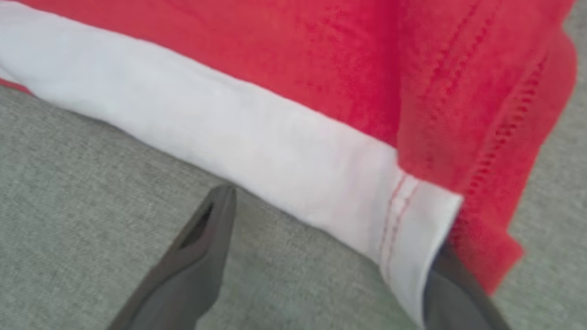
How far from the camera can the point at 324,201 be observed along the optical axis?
0.105m

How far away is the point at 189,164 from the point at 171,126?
0.012 m

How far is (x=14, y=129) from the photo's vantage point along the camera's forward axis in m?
0.125

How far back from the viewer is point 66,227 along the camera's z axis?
11.5cm

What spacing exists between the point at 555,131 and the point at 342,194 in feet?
0.205

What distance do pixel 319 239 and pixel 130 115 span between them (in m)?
0.065

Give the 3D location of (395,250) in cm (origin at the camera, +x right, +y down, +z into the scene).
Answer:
(2.4, 2.0, 8.8)

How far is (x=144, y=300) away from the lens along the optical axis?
0.071 metres

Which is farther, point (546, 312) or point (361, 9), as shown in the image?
point (361, 9)

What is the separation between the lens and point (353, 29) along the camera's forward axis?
0.115m

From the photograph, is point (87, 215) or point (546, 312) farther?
point (87, 215)

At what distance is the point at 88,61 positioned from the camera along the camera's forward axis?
0.119 meters

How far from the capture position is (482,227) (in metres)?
0.095

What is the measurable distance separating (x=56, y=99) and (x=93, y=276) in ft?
0.180

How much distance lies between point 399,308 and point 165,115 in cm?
8.3

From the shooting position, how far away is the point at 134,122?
0.116 metres

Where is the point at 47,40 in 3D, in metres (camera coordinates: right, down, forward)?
(-0.075, -0.038, 0.122)

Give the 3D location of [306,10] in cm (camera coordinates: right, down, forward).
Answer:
(0.4, -4.7, 11.9)

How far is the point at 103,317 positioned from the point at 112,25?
3.38 inches

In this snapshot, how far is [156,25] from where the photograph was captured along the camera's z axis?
0.398ft
